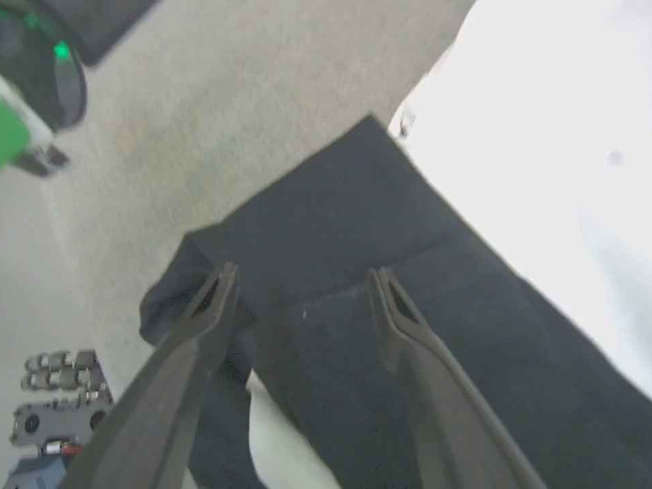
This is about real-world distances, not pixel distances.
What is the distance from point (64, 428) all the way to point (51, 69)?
0.50 meters

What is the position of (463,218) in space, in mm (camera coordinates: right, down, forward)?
(58, -11, 150)

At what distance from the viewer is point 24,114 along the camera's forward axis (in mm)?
100

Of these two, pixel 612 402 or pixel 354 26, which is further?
pixel 354 26

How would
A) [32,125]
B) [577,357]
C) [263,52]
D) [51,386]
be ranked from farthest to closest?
[51,386] > [263,52] > [577,357] > [32,125]

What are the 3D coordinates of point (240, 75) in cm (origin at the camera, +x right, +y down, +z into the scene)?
(-5.8, -11.6, 22.1)

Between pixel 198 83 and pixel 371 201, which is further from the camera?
pixel 198 83

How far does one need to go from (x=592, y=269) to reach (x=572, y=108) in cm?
7.7

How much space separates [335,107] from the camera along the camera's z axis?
7.43 inches

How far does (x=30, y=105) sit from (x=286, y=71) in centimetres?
14.7

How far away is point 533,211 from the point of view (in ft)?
0.47

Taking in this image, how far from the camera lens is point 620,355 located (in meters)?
0.12

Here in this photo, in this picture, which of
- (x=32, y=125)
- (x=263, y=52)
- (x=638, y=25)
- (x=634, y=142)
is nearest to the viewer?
(x=32, y=125)

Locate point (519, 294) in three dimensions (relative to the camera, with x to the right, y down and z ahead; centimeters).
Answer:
(7.3, 1.9, 13.4)

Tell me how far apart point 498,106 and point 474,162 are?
35 mm

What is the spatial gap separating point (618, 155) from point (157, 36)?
328 millimetres

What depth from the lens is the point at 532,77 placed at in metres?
0.17

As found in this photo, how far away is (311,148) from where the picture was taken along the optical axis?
0.601 ft

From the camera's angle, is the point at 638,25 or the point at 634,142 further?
the point at 638,25

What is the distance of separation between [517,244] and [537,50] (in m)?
0.11

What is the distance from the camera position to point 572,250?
13.5 cm

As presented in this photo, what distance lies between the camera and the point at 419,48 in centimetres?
19.4

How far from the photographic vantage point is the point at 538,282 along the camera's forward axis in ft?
0.44
